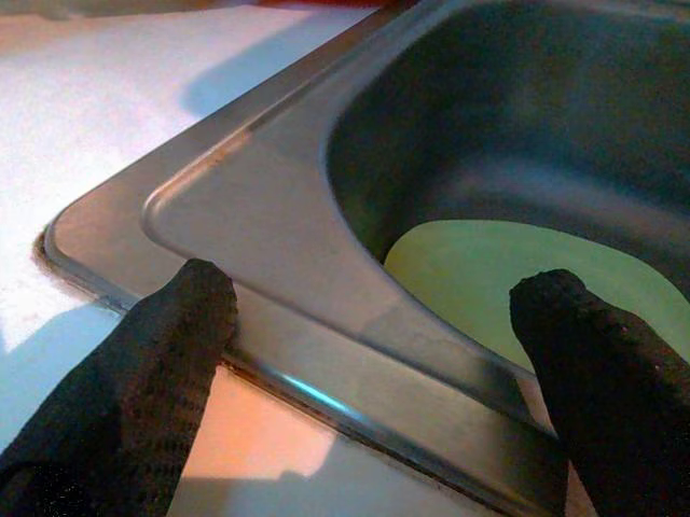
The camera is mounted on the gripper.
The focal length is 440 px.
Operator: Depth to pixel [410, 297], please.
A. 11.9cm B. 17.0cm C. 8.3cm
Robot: A
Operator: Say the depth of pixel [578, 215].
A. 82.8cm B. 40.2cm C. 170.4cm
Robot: B
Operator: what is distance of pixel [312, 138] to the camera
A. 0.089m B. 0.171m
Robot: B
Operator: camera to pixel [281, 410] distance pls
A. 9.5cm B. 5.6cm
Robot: A
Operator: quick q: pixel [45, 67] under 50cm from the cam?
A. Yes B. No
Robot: A
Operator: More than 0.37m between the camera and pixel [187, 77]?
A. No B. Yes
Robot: A
